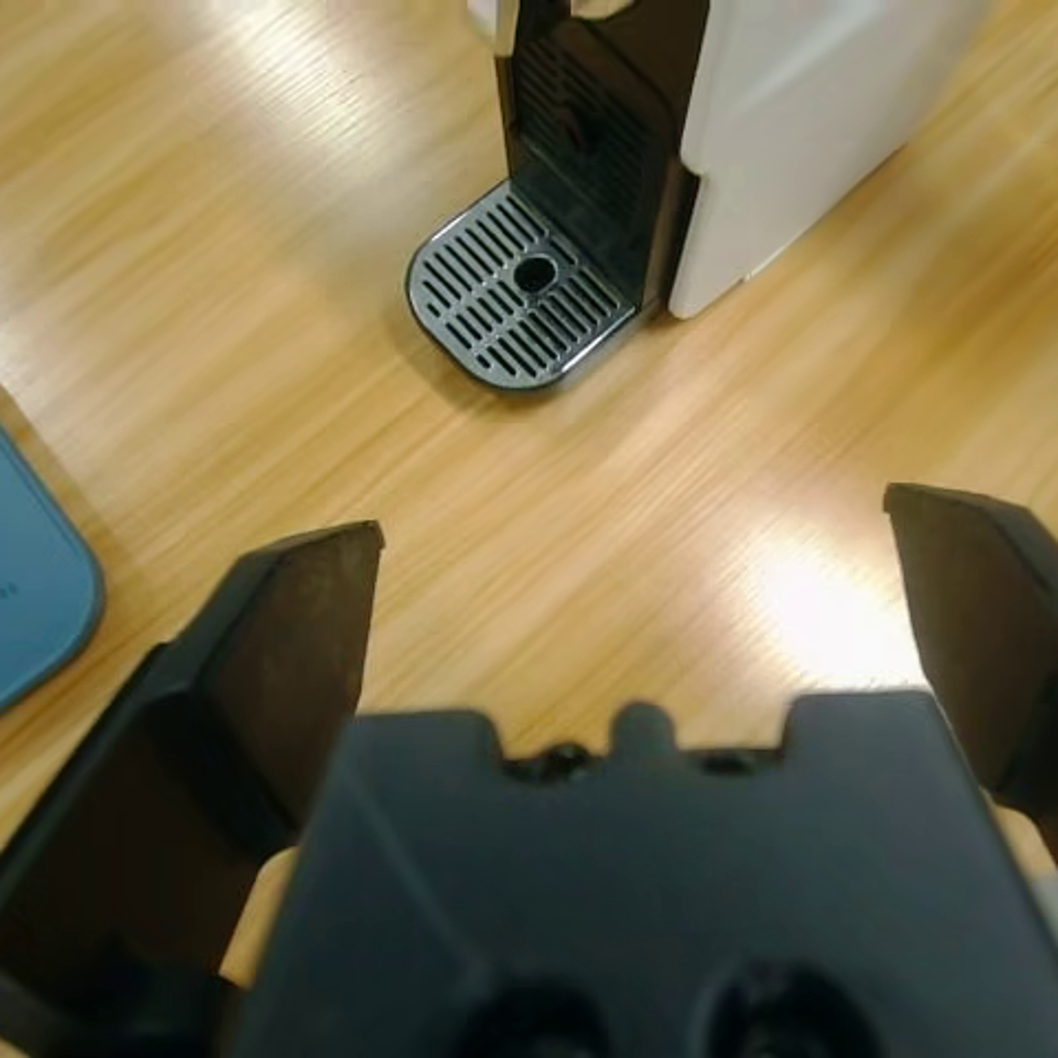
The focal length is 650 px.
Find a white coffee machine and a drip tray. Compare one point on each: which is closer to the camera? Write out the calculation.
White coffee machine: pixel (684, 133), depth ≈ 19.4 cm
Drip tray: pixel (503, 287), depth ≈ 28.5 cm
Compare the depths: 19.4 < 28.5
Answer: white coffee machine
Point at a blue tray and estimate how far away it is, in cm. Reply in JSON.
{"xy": [3, 585], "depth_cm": 26.4}
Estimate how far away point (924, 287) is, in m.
0.332
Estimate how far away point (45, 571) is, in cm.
26.6
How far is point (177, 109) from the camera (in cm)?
30.8
